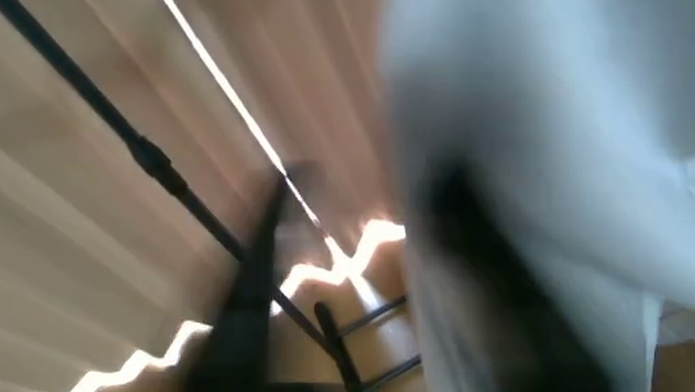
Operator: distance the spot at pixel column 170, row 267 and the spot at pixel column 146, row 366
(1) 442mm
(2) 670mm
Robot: (1) 442mm
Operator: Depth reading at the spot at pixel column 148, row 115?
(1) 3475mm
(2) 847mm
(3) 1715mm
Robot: (2) 847mm
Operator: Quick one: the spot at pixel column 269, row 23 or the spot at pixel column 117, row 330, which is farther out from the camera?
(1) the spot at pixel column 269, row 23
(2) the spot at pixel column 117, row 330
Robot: (2) the spot at pixel column 117, row 330
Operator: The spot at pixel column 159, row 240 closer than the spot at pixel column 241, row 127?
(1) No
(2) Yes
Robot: (1) No
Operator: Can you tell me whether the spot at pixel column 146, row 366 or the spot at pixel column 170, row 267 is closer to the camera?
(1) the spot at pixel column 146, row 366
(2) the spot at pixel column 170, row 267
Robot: (2) the spot at pixel column 170, row 267
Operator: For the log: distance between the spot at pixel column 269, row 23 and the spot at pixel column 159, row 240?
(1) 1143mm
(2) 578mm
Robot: (2) 578mm
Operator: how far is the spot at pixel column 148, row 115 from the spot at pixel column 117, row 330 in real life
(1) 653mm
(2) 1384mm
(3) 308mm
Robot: (1) 653mm
